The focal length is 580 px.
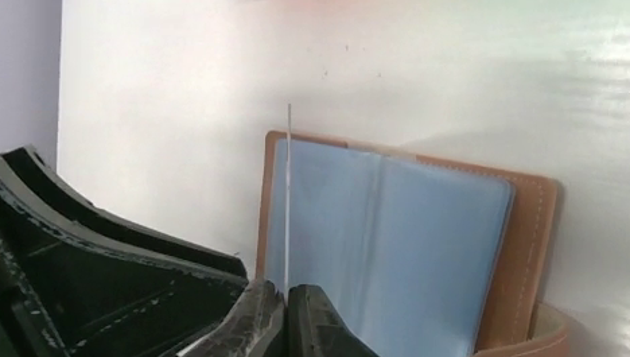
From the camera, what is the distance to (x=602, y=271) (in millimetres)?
176

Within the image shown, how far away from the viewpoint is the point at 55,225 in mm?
217

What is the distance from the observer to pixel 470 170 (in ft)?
0.708

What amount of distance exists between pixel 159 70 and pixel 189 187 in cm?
9.7

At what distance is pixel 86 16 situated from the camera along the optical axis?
565 millimetres

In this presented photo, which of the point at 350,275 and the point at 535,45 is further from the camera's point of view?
the point at 350,275

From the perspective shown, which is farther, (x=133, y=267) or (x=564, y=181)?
(x=133, y=267)

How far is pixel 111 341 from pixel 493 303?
14.9cm

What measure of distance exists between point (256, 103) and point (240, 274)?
0.330 ft

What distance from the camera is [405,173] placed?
22.6 centimetres

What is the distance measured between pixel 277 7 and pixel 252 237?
4.92 inches

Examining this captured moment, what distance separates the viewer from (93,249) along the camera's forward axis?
0.224m

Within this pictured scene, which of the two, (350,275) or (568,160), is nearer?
(568,160)

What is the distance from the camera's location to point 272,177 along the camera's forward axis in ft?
1.016

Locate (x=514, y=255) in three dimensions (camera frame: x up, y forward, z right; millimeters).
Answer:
(-26, 195, 67)

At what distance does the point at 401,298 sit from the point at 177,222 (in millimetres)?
218

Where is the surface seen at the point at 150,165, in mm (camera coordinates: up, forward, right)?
(10, 443, -126)

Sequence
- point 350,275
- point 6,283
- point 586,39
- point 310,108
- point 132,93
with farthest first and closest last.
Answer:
point 132,93 > point 310,108 > point 350,275 > point 6,283 > point 586,39

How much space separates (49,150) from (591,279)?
0.638 m

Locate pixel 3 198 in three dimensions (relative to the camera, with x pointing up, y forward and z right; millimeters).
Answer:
(-7, 209, -115)

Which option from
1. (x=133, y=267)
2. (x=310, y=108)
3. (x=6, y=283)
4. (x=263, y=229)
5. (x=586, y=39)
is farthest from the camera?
(x=263, y=229)

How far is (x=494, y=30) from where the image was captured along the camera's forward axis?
209 millimetres

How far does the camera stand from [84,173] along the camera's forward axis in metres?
0.572
